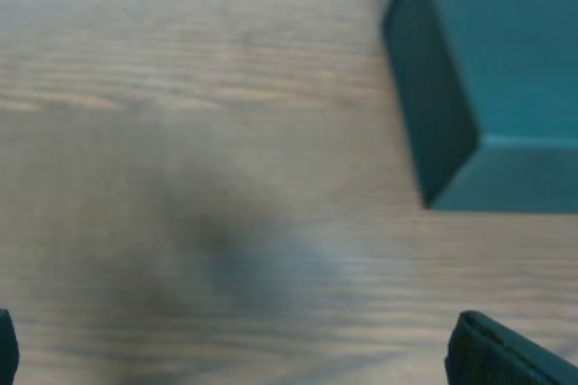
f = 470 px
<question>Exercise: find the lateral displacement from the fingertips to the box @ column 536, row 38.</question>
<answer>Right by 196 millimetres.</answer>
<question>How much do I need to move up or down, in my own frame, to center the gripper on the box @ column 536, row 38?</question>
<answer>Up by 16 millimetres.</answer>
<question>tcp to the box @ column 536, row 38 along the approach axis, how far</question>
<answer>Approximately 234 millimetres.</answer>
